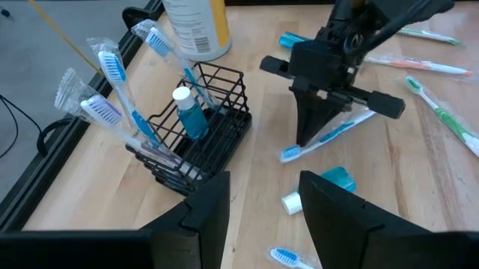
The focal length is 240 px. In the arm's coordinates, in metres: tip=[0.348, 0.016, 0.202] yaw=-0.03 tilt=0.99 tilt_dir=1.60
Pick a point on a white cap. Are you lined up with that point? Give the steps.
White cap: at (182, 96)
Where the gripper would land if it went straight down: (269, 261)
Error right in the picture ≈ -0.092 m
Error up in the picture ≈ 0.166 m
Picture right, in the arm's axes = (cos(yaw), sin(yaw)) = (cos(-0.03), sin(-0.03)) = (1.000, -0.030)
Picture up, in the arm's axes = (-sin(yaw), cos(yaw)) = (0.030, 1.000)
Move = error right × picture right + error up × picture up = -0.092 × (1.000, -0.030) + 0.166 × (0.030, 1.000) = (-0.087, 0.169) m
New position = tip + move = (0.348, 0.016) + (-0.087, 0.169) = (0.261, 0.185) m
Distance to move = √((-0.087)² + 0.169²) = 0.190 m
Lined up (within 0.02 m)? 0.190 ≥ 0.02, so no
